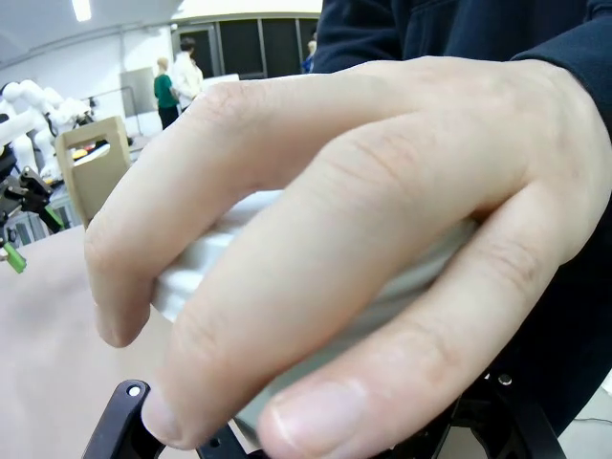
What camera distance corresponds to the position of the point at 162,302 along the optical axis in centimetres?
7.5

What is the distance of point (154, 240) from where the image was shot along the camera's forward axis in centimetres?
6.7

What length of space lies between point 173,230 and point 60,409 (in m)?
0.317

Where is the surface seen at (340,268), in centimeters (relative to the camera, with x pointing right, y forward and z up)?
(0.5, 5.3, -0.5)

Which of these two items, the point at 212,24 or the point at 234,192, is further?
the point at 212,24

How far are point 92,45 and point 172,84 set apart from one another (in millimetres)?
2617

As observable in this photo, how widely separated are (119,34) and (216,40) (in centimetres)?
180.9

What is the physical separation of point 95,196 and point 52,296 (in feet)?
0.563

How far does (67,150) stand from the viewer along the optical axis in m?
0.394

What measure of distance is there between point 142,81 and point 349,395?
647.5 centimetres

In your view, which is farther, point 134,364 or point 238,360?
point 134,364

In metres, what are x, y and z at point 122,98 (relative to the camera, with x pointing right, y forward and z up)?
(-3.156, 5.101, 2.392)

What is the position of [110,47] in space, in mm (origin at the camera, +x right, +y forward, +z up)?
(-3349, 4666, 3261)

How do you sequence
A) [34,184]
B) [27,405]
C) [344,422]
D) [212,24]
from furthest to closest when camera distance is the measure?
[212,24] → [34,184] → [27,405] → [344,422]

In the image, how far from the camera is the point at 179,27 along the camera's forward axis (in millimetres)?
5143

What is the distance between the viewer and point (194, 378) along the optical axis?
55 mm

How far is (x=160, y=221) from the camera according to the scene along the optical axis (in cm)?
6.6

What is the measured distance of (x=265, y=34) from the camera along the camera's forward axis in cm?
592.7

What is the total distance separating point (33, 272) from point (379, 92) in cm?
69.1

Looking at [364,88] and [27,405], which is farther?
[27,405]

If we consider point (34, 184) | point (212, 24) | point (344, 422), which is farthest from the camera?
point (212, 24)

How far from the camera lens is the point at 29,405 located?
0.240 metres

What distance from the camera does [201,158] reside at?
6.5cm
